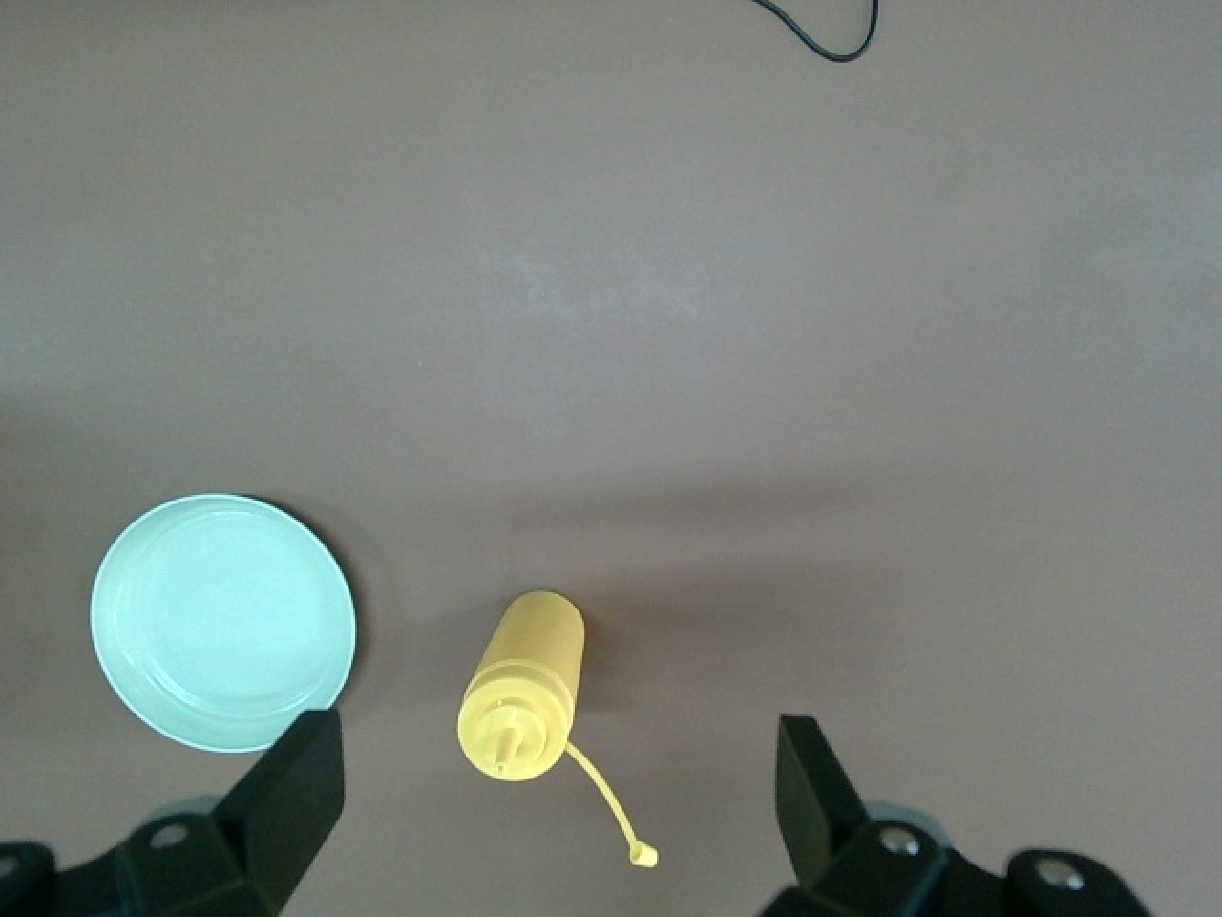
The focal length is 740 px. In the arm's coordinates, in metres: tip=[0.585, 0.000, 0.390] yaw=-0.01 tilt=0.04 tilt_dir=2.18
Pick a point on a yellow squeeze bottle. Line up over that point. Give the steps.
Yellow squeeze bottle: pixel (520, 702)
Spot straight below the gripper: (608, 497)
Offset right in the picture ≈ -0.045 m
Offset up in the picture ≈ -0.089 m
Picture right, in the arm's axes = (cos(yaw), sin(yaw)) = (cos(-0.01), sin(-0.01)) = (1.000, -0.010)
Picture up, in the arm's axes = (-sin(yaw), cos(yaw)) = (0.010, 1.000)
Move = offset right × picture right + offset up × picture up = -0.045 × (1.000, -0.010) + (-0.089) × (0.010, 1.000) = (-0.046, -0.089) m
New position = tip + move = (0.585, 0.000) + (-0.046, -0.089) = (0.539, -0.089) m
Distance to move = √((-0.046)² + (-0.089)²) = 0.100 m
Lined up before moving (within 0.02 m)? 0.100 ≥ 0.02, so no
